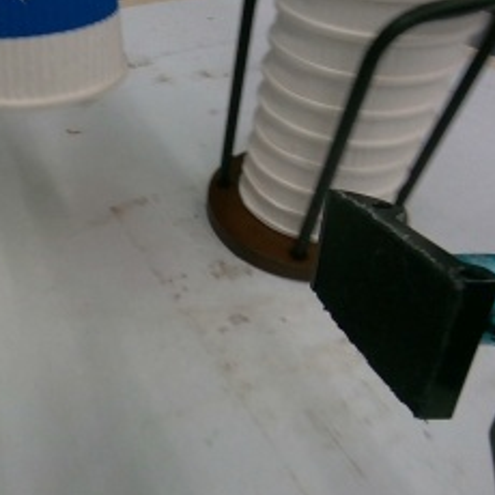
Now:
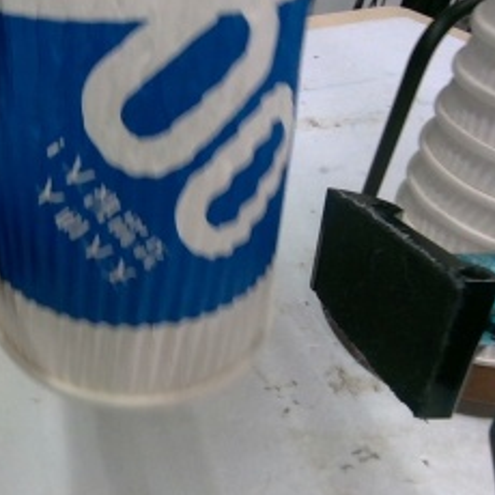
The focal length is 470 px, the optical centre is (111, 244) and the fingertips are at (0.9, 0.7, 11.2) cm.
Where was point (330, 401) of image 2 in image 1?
[212, 285]
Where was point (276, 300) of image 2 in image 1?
[170, 217]
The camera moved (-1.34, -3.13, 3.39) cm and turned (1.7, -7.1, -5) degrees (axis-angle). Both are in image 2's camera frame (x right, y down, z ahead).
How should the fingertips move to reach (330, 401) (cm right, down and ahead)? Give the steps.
Match in image 1: (212, 285)
Lens distortion: small
Without the rotation = (212, 285) rotated by (-1.7, 7.1, 5) degrees = (271, 312)
Shift in y = 312 - 401 = -89 px
Pixels from centre = 312 - 244 = 68 px
Depth = (focal length × move down - pixels from centre × move ahead) / shift = (470 × (-3.13) - 68 × 3.39) / (-89) = (-1471.1 - 230.52) / (-89) = -1701.62 / (-89) = 19.1 cm
Right of the camera = (x - centre x) × depth / focal length = (330 - 111) × 19.1 / 470 = 8.9 cm
Down from the camera = (y - centre y) × depth / focal length = (401 - 244) × 19.1 / 470 = 6.4 cm
Offset = (right, down, depth) - fingertips = (8.9, 6.4, 19.1) - (0.9, 0.7, 11.2) = (8.0, 5.7, 7.9) cm
Between the fingers? no
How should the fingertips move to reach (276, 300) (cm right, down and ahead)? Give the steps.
Match in image 1: (170, 217)
Lens distortion: small
Without the rotation = (170, 217) rotated by (-1.7, 7.1, 5) degrees = (232, 238)
Shift in y = 238 - 300 = -62 px
Pixels from centre = 238 - 244 = -6 px
Depth = (focal length × move down - pixels from centre × move ahead) / shift = (470 × (-3.13) - (-6) × 3.39) / (-62) = (-1471.1 - (-20.34)) / (-62) = -1450.76 / (-62) = 23.4 cm
Right of the camera = (x - centre x) × depth / focal length = (276 - 111) × 23.4 / 470 = 8.2 cm
Down from the camera = (y - centre y) × depth / focal length = (300 - 244) × 23.4 / 470 = 2.8 cm
Offset = (right, down, depth) - fingertips = (8.2, 2.8, 23.4) - (0.9, 0.7, 11.2) = (7.3, 2.1, 12.2) cm
Between the fingers? no
